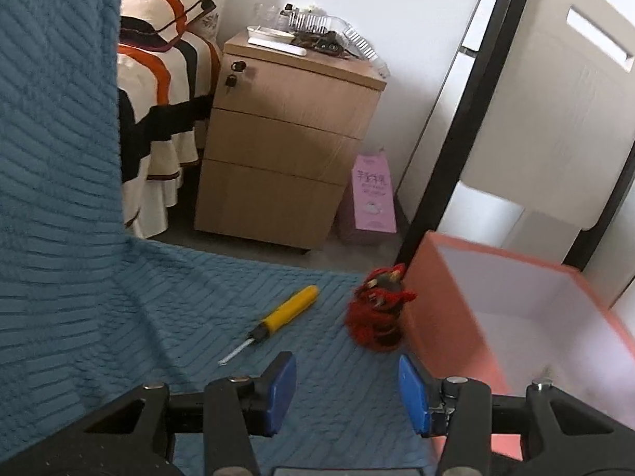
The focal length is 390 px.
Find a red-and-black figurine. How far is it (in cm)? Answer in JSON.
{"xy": [379, 308], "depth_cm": 42.6}
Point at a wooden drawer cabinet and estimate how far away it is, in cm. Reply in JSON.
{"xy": [282, 153], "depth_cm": 99.6}
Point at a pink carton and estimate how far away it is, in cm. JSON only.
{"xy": [373, 194], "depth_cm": 135.6}
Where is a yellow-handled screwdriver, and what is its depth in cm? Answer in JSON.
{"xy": [283, 314], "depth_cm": 43.9}
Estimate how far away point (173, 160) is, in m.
0.72
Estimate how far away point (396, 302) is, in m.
0.42
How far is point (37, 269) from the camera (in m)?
0.25
